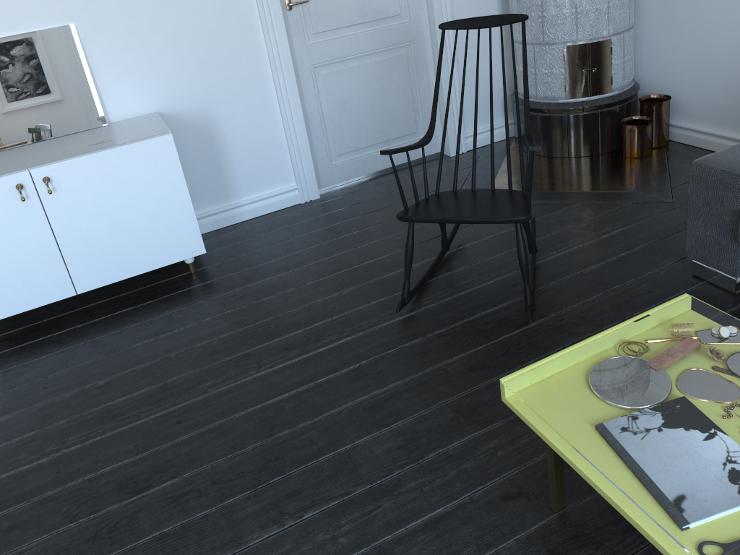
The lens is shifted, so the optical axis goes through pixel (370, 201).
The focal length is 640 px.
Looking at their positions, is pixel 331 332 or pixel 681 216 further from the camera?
pixel 681 216

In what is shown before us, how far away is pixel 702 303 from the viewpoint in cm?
1135

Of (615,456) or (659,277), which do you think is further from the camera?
(615,456)

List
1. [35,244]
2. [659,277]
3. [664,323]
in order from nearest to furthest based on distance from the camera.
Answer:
1. [659,277]
2. [35,244]
3. [664,323]

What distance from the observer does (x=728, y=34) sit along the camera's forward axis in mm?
3293

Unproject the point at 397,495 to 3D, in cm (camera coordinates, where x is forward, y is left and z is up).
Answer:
(174, -7, -80)

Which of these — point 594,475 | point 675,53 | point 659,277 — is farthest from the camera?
point 675,53

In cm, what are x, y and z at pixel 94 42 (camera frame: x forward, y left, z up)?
(313, 136, 78)

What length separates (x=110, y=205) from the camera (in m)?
2.85

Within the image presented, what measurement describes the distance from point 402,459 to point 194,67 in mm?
2336

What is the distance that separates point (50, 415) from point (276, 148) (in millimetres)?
1851

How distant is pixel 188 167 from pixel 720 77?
115 inches

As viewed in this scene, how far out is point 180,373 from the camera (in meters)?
2.42

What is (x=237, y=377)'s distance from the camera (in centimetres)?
234

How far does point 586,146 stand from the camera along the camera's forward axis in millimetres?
3759

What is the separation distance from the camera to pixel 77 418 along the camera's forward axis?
2.27 meters

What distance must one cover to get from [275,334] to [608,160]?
2216mm

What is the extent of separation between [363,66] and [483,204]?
161 centimetres

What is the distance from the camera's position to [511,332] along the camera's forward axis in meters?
2.33

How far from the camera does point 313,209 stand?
3696mm

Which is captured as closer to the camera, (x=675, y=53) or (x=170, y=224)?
(x=170, y=224)

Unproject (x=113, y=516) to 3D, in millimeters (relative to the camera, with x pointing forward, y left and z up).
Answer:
(1827, 738, -904)

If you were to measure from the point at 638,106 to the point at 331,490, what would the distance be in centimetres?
317
